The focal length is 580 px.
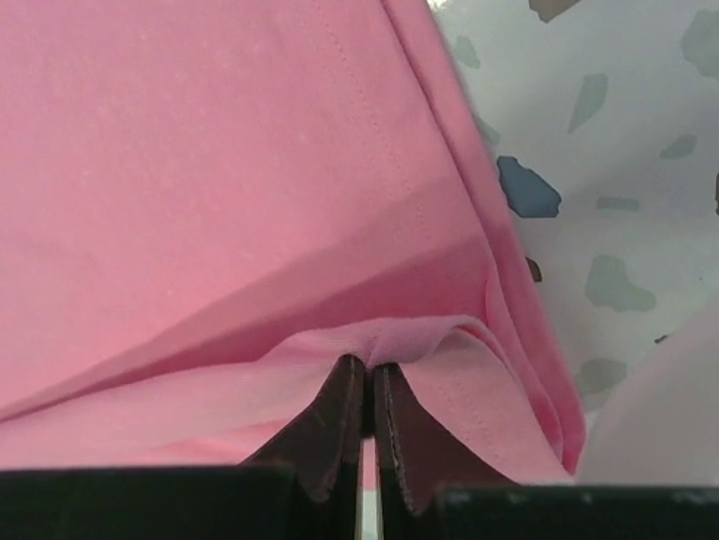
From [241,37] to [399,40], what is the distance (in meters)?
0.045

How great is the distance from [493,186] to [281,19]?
73 millimetres

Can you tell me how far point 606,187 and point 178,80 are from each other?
0.415 feet

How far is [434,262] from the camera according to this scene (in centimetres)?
17.6

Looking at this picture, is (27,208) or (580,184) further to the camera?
(27,208)

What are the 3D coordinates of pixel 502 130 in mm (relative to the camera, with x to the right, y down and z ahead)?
(38, -37, 153)

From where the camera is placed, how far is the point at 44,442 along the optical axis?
276 millimetres

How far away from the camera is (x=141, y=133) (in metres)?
0.189

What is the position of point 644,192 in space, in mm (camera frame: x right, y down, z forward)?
(74, -20, 148)

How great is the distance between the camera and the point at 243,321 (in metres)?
0.212

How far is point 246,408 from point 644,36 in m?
0.167

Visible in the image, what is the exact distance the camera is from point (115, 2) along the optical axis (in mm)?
171

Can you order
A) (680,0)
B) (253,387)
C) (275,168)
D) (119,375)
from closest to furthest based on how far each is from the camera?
(680,0)
(275,168)
(253,387)
(119,375)

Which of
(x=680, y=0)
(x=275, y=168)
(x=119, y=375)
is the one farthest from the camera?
(x=119, y=375)

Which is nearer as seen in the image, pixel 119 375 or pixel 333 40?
pixel 333 40

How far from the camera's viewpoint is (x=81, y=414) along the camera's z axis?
26.0cm

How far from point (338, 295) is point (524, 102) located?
0.084m

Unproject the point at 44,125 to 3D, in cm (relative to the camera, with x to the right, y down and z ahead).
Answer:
(-10.7, -4.9, 20.0)

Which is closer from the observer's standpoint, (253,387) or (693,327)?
(693,327)

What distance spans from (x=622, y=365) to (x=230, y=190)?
0.134 meters

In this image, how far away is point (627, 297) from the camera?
0.162 meters

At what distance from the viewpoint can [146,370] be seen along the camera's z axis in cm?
24.1

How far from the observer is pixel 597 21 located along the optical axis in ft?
0.443
